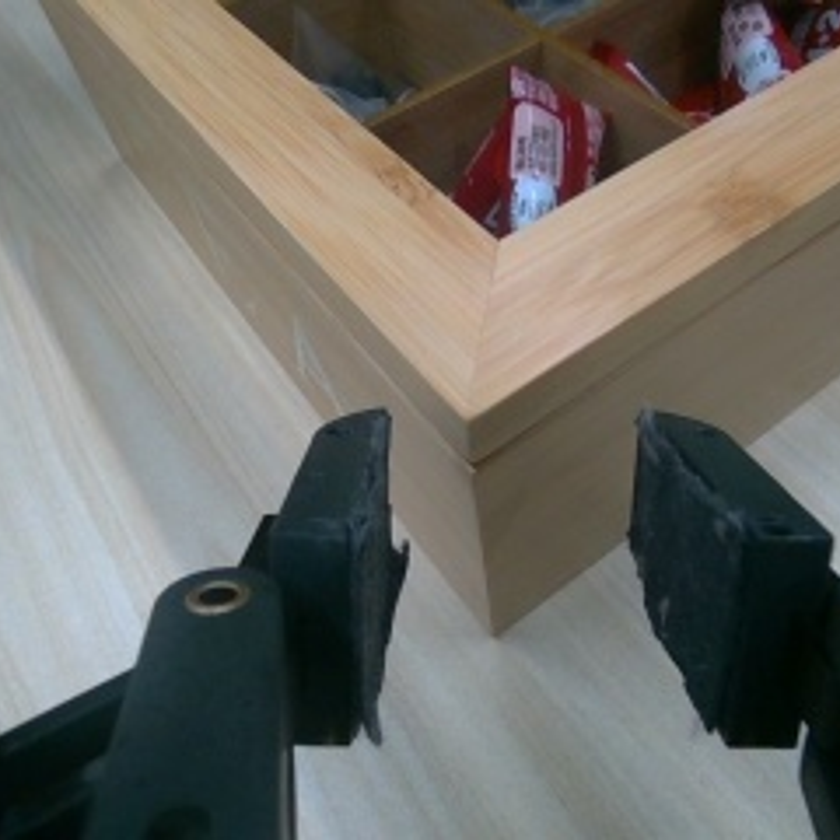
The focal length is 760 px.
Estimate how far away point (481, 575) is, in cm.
14.3
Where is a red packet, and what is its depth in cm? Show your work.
Location: (761, 57)
Endpoints: (722, 56), (799, 56)
Size in the image = 799 - 722 = 77 px
True size: about 1.6 cm
Distance = focal length * true size / size in the image = 760 * 1.6 / 77 = 15.8 cm
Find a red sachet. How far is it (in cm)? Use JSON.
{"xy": [533, 166], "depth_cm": 14.3}
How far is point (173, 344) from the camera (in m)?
0.23
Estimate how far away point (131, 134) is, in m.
0.22
